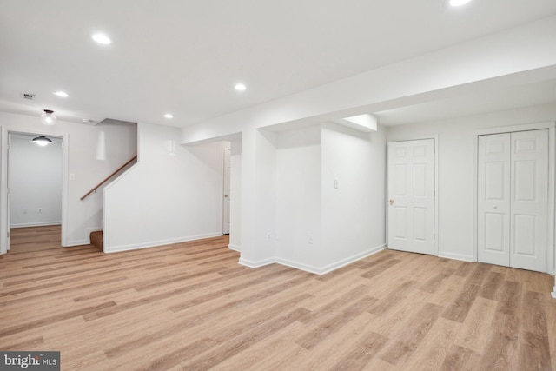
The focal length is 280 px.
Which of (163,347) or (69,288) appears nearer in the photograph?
(163,347)

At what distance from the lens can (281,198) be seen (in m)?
4.42

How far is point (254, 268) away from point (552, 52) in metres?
3.78

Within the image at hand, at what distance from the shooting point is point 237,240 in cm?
526

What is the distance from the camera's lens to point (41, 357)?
6.49 ft

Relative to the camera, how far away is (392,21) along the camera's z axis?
6.73 feet

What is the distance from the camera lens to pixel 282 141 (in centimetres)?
441

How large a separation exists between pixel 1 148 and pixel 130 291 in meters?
3.89

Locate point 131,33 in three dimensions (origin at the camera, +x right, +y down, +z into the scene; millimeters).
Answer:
(-1175, -1221, 2230)

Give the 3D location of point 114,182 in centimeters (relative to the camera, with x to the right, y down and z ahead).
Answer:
(-305, -6, 517)

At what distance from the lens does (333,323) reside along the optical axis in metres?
2.48

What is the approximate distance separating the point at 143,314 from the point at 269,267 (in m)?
1.92

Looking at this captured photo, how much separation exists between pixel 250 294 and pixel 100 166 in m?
4.68

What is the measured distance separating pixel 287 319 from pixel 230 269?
1.68m

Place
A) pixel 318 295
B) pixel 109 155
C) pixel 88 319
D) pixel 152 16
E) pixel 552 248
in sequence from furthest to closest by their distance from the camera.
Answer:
1. pixel 109 155
2. pixel 552 248
3. pixel 318 295
4. pixel 88 319
5. pixel 152 16

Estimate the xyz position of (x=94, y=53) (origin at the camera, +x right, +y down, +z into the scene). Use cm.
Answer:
(-171, -123, 258)

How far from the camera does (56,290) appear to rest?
321cm

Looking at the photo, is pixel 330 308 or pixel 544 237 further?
pixel 544 237

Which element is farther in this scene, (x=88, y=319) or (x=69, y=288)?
(x=69, y=288)

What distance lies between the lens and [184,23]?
2094mm

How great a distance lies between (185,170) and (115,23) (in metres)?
4.18

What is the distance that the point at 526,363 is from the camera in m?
1.93

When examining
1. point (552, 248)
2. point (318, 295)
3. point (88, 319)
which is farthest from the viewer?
point (552, 248)
